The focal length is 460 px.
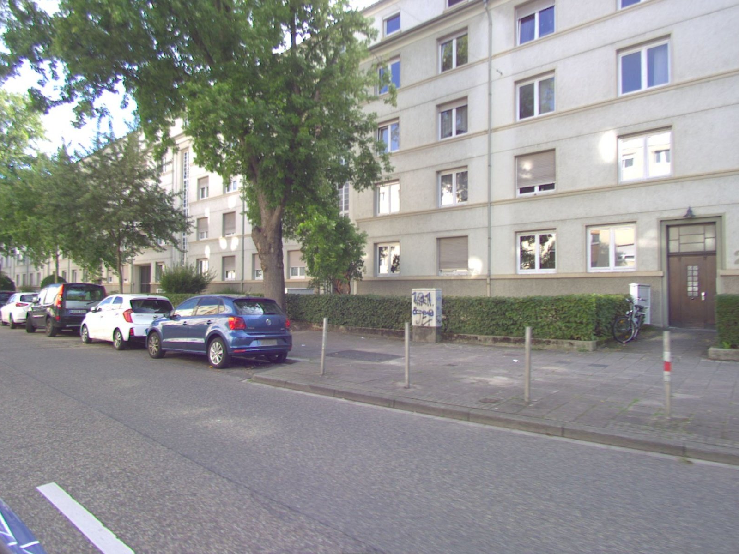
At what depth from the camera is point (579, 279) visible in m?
17.0

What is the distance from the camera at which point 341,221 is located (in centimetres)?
1579

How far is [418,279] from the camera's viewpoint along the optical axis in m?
21.5

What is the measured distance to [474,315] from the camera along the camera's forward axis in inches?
465

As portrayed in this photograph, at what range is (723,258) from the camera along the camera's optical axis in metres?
14.5

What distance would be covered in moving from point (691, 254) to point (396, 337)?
400 inches

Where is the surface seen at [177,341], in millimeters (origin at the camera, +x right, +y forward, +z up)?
(-4086, 9680, -1338)

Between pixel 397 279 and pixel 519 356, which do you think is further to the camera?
pixel 397 279

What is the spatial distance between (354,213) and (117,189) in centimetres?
1159

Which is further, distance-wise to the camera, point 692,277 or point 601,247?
point 601,247

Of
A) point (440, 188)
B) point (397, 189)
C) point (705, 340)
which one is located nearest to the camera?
point (705, 340)

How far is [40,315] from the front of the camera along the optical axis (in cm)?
1565

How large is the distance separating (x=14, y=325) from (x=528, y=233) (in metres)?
21.1

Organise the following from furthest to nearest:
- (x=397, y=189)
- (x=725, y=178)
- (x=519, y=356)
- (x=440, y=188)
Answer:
(x=397, y=189) > (x=440, y=188) > (x=725, y=178) > (x=519, y=356)

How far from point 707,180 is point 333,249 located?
12027 millimetres

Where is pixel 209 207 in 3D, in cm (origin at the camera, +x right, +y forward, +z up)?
(-1175, 3357, 499)

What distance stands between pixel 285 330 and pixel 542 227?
481 inches

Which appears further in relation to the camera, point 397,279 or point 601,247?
point 397,279

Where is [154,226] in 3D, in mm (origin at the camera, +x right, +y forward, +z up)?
(-10855, 22936, 2468)

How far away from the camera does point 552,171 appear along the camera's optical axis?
58.9ft

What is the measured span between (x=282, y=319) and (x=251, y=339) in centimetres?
91

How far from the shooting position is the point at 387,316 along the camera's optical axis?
13.5 metres

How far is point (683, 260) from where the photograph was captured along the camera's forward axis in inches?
606
